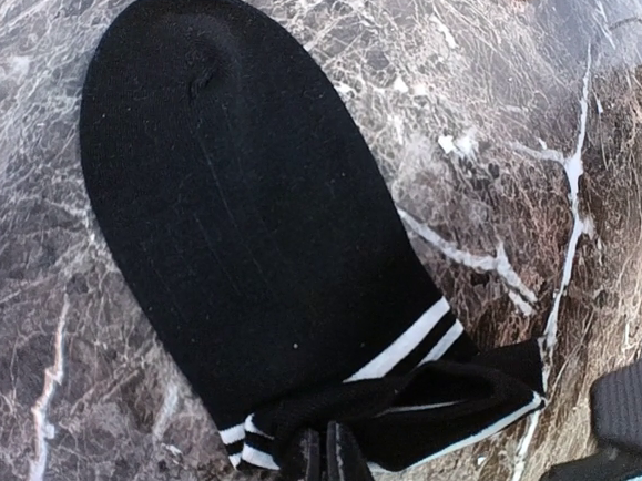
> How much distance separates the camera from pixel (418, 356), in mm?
108 millimetres.
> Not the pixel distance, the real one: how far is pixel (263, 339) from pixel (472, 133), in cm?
10.0 centimetres.
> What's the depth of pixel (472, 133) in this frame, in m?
0.126 metres.
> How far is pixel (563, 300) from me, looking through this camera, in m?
0.136 metres.
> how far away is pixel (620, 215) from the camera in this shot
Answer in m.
0.157 metres.
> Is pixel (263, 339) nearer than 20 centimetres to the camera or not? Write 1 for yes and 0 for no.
1
